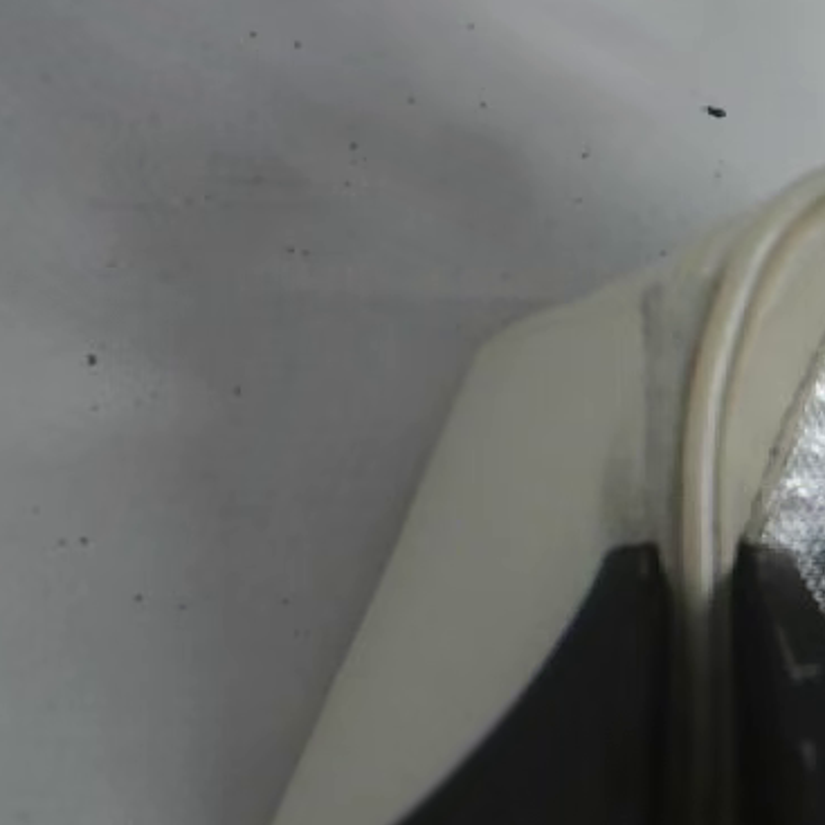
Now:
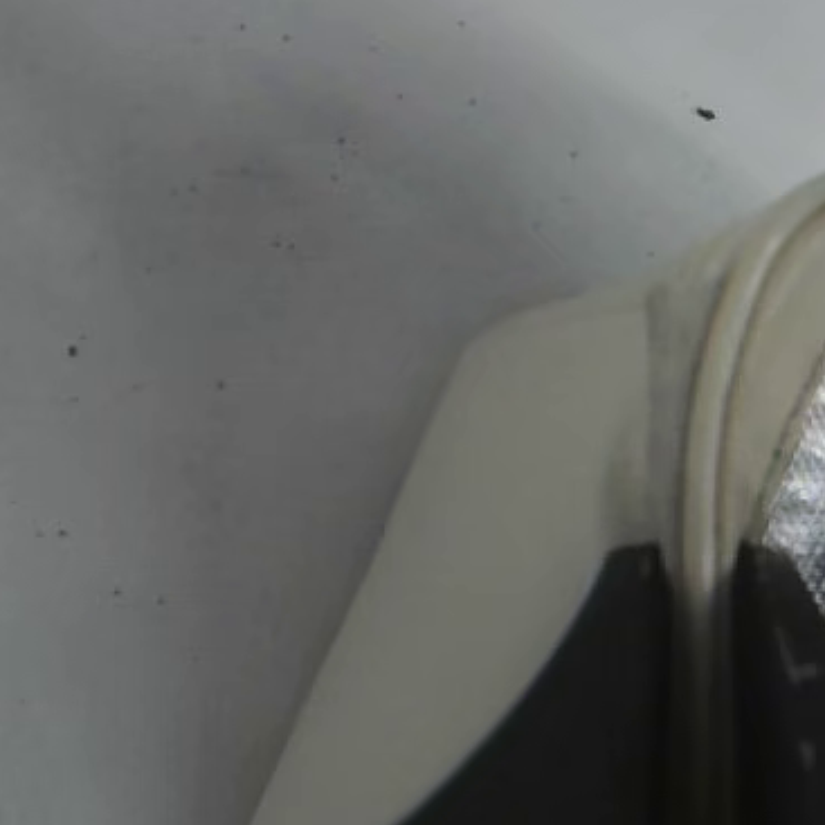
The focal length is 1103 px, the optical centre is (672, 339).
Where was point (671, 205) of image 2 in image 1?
[682, 205]
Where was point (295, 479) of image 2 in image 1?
[312, 485]
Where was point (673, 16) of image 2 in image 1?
[681, 15]
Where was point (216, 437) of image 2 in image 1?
[233, 444]
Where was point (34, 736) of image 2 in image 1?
[57, 745]
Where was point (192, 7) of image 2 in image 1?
[201, 14]
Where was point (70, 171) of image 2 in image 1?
[83, 181]
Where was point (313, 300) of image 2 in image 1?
[327, 305]
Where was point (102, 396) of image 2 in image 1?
[118, 405]
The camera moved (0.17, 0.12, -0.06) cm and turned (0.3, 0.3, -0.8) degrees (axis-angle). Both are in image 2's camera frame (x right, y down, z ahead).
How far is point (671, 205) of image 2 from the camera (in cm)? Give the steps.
Match in image 1: (682, 205)
Lens distortion: small
With the camera's turn undone = (682, 205) rotated by (-0.3, -0.3, 0.8) degrees = (678, 211)
Parallax in x = 678 - 671 = 7 px, too small to triangulate
Estimated depth ≈ 26.7 cm
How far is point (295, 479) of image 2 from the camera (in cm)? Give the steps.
Match in image 1: (312, 485)
Lens distortion: small
With the camera's turn undone = (312, 485) rotated by (-0.3, -0.3, 0.8) degrees = (303, 486)
Parallax in x = 303 - 295 = 8 px, too small to triangulate
Estimated depth ≈ 23.6 cm
